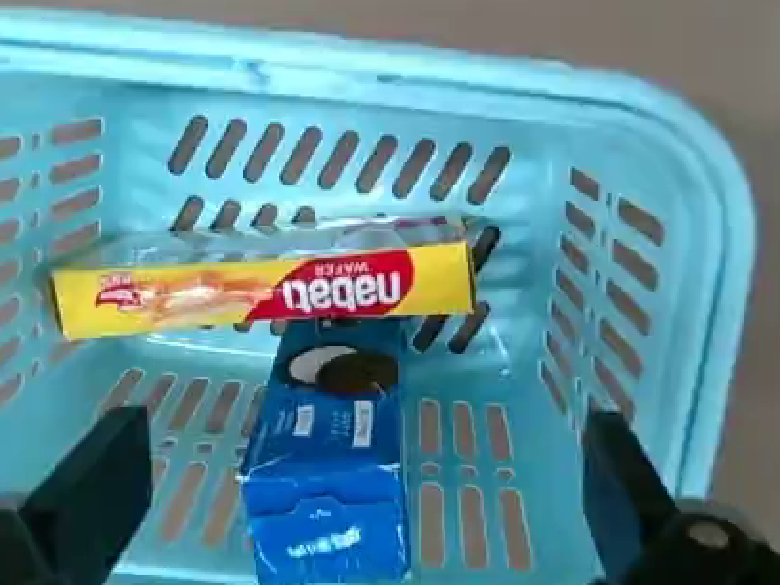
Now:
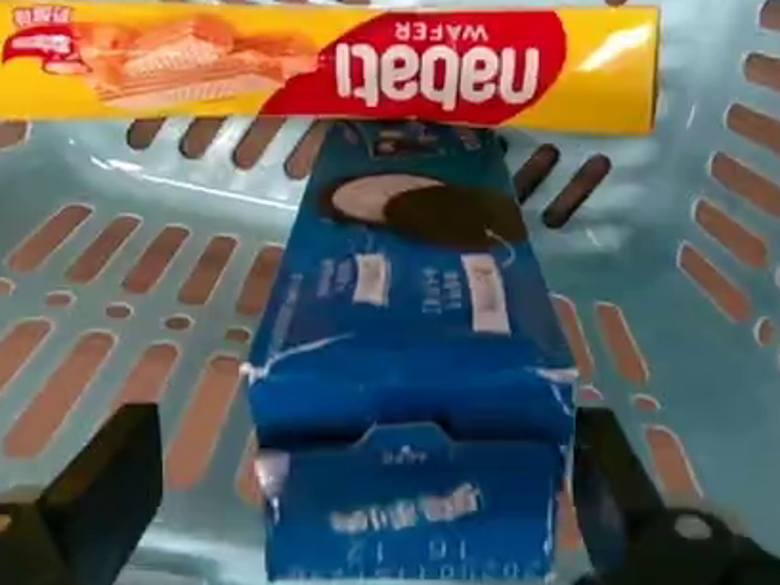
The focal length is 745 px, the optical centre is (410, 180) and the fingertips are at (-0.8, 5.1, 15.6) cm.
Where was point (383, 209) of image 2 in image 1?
[316, 374]
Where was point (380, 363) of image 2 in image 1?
[303, 469]
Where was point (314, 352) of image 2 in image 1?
[271, 466]
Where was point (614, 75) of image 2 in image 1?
[444, 283]
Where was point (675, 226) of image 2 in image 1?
[537, 348]
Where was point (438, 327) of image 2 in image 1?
[334, 447]
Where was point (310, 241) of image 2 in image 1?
[274, 399]
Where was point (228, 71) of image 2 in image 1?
[222, 301]
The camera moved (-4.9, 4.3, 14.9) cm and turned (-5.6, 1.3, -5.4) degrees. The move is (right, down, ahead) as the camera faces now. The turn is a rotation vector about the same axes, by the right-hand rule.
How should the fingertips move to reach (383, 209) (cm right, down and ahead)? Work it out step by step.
Match in image 1: (316, 374)
Lens distortion: small
Without the rotation = (316, 374) rotated by (5.6, -1.3, 5.4) degrees = (287, 288)
Shift in x = 287 − 383 = -96 px
Pixels from centre = 287 − 410 = -123 px
Depth = (focal length × move right − pixels from centre × move ahead) ÷ shift = (745 × (-4.9) − (-123) × 14.9) ÷ (-96) = (-3650.5 − (-1832.7)) ÷ (-96) = -1817.8 ÷ (-96) = 18.9 cm
Right of the camera = (x − centre x) × depth ÷ focal length = (383 − 410) × 18.9 ÷ 745 = -0.7 cm
Down from the camera = (y − centre y) × depth ÷ focal length = (209 − 180) × 18.9 ÷ 745 = 0.7 cm
From the fingertips = (right, down, depth) − fingertips = (-0.7, 0.7, 18.9) − (-0.8, 5.1, 15.6) = (0.1, -4.4, 3.3) cm
Between the fingers? no
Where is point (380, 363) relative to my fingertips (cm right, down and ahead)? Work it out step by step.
Match in image 1: (303, 469)
Lens distortion: small
Without the rotation = (303, 469) rotated by (5.6, -1.3, 5.4) degrees = (267, 377)
Shift in x = 267 − 380 = -113 px
Pixels from centre = 267 − 410 = -143 px
Depth = (focal length × move right − pixels from centre × move ahead) ÷ shift = (745 × (-4.9) − (-143) × 14.9) ÷ (-113) = (-3650.5 − (-2130.7)) ÷ (-113) = -1519.8 ÷ (-113) = 13.4 cm
Right of the camera = (x − centre x) × depth ÷ focal length = (380 − 410) × 13.4 ÷ 745 = -0.5 cm
Down from the camera = (y − centre y) × depth ÷ focal length = (363 − 180) × 13.4 ÷ 745 = 3.3 cm
From the fingertips = (right, down, depth) − fingertips = (-0.5, 3.3, 13.4) − (-0.8, 5.1, 15.6) = (0.3, -1.8, -2.2) cm
Between the fingers? no
